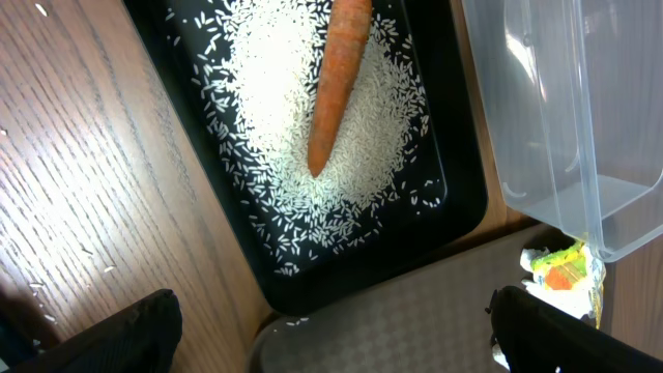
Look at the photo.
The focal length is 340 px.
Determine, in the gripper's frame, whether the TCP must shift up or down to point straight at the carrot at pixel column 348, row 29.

up

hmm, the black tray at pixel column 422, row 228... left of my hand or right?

right

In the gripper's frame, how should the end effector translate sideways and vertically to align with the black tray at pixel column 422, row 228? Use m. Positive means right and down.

(0.077, 0.090)

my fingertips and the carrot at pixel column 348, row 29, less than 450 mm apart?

Yes.

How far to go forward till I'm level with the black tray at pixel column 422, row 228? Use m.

0.179

